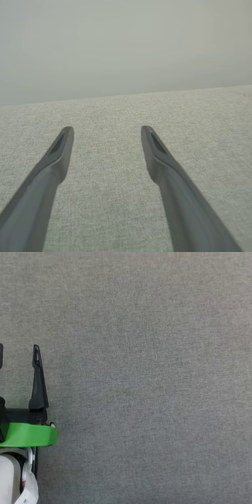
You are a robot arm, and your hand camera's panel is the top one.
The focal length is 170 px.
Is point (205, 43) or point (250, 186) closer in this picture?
point (250, 186)

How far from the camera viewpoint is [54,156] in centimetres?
7.5

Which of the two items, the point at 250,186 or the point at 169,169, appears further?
the point at 250,186

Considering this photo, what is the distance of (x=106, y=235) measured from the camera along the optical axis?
0.411 ft

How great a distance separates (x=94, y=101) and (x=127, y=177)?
7.10 inches

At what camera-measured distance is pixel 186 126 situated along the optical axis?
0.239 metres

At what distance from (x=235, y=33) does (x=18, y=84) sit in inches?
25.92

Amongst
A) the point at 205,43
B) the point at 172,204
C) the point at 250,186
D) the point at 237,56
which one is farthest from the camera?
the point at 237,56

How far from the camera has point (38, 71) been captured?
0.461 m

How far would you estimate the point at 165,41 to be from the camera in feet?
1.605

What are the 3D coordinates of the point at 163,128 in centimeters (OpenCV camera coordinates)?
(4.8, 0.3, 23.2)

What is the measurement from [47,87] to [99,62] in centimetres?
18.1

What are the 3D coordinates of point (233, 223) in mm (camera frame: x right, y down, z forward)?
(81, 74, 141)

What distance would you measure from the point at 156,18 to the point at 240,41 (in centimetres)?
27.4

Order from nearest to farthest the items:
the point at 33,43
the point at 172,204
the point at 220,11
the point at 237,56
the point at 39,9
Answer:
the point at 172,204 < the point at 39,9 < the point at 33,43 < the point at 220,11 < the point at 237,56

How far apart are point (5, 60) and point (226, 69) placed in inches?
26.77

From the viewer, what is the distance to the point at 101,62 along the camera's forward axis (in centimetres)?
48.5

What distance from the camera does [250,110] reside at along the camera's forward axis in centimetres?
28.7

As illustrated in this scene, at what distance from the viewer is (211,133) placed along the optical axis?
0.747 ft

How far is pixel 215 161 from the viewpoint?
0.190 meters

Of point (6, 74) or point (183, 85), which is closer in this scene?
point (6, 74)

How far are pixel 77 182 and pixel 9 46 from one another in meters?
0.454

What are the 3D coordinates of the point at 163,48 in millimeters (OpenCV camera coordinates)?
(106, -223, 499)
